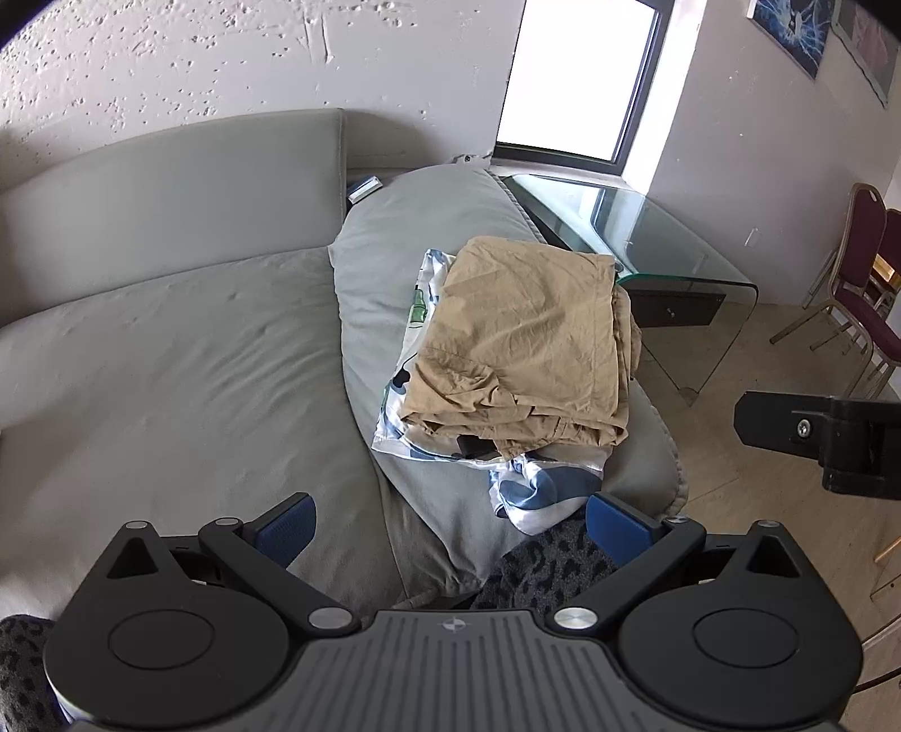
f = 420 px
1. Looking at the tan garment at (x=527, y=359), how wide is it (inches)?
Side to side, the width of the tan garment at (x=527, y=359) is about 8 inches.
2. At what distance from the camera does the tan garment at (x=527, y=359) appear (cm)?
The camera is separated from the tan garment at (x=527, y=359) by 37 centimetres.
